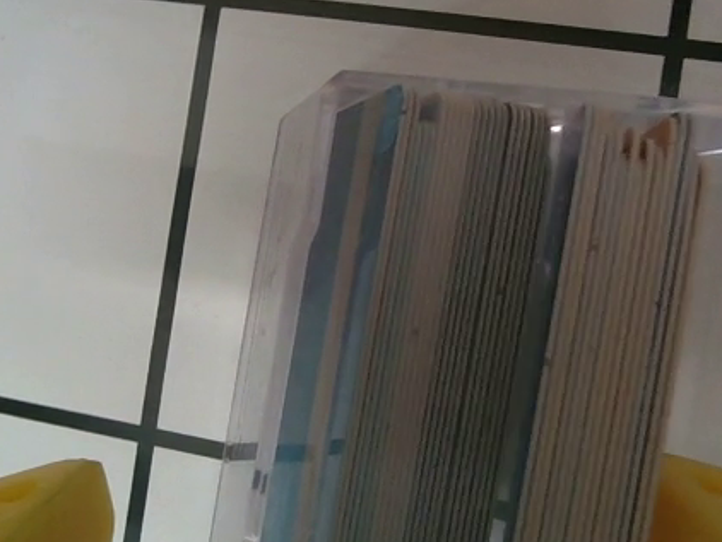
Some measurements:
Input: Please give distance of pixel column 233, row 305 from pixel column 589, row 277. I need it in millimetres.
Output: 89 millimetres.
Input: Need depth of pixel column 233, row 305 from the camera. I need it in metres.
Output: 0.150 metres.
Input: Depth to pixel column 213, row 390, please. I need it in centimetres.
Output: 15.0 centimetres.
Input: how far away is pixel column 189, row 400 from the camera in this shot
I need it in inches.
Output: 6.0 inches.
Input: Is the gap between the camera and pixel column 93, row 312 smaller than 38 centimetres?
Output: Yes.
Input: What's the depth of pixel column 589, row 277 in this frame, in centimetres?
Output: 8.0 centimetres.
